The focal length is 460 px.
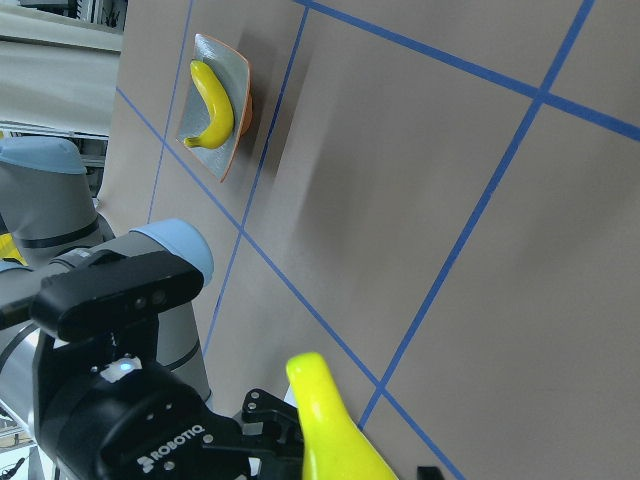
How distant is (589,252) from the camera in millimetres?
410

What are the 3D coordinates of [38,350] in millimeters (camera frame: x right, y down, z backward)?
(-146, 58, -239)

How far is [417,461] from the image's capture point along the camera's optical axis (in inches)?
22.41

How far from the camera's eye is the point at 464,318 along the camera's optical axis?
0.510m

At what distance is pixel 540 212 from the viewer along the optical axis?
1.448ft

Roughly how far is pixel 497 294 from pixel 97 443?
0.388 metres

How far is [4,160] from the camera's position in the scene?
528mm

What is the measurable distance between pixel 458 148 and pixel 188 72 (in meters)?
0.710

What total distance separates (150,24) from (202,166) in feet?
1.496

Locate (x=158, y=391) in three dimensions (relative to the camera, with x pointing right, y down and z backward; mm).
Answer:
(-88, 83, -250)

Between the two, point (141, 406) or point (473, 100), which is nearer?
point (141, 406)

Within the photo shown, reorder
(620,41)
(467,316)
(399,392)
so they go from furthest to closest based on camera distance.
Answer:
(399,392) → (467,316) → (620,41)

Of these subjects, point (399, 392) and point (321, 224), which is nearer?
point (399, 392)

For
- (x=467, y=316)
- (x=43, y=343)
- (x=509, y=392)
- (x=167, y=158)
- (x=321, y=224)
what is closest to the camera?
(x=43, y=343)

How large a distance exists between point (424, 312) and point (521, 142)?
0.220 meters

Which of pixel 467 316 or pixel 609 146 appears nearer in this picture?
pixel 609 146

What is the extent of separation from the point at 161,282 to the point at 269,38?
63.1cm

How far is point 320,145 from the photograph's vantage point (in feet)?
2.227

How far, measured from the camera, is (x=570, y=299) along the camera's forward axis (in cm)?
42.5

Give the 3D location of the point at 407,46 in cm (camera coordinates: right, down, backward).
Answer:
(10.4, -22.9, -55.1)

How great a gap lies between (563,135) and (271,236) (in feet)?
1.587

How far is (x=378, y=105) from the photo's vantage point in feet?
1.939

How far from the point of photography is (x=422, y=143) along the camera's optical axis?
1.775 ft
